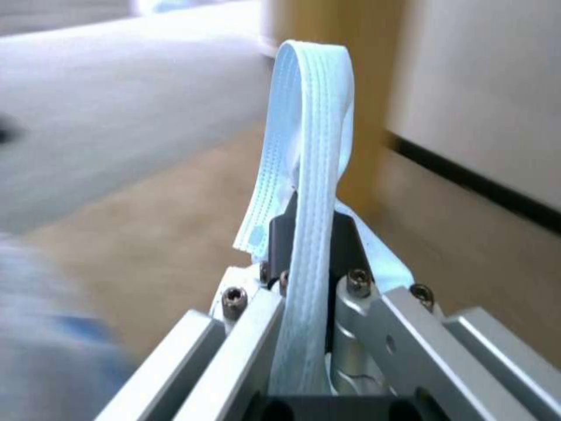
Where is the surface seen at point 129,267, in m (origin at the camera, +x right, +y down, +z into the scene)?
(-0.349, 0.099, 0.648)

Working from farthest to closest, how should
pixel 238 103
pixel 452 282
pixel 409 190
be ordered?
pixel 238 103 > pixel 409 190 > pixel 452 282

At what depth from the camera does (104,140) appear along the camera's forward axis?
98.0cm

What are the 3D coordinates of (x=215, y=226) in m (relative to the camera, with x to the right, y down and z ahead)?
(-0.166, 0.031, 0.725)

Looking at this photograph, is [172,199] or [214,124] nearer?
[172,199]

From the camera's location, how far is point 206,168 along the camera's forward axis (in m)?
0.88

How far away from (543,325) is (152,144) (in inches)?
43.38

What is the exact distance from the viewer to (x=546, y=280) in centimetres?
62.3

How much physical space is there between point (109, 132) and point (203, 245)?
1.984ft

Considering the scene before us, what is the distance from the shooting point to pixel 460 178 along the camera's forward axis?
2.797 feet

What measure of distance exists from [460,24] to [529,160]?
335mm

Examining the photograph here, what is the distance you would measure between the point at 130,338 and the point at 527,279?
849 millimetres

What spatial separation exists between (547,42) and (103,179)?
1.20 metres

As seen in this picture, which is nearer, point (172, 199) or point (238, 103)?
point (172, 199)

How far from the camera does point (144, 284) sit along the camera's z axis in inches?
24.36

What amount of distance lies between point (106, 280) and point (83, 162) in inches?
16.92

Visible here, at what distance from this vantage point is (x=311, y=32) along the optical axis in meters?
0.45

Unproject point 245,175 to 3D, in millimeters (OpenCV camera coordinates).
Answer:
(-108, -79, 858)

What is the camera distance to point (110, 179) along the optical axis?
0.85 metres

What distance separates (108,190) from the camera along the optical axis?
81.2 cm

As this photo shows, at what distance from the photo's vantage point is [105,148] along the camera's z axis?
0.95m

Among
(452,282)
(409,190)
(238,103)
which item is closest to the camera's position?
(452,282)
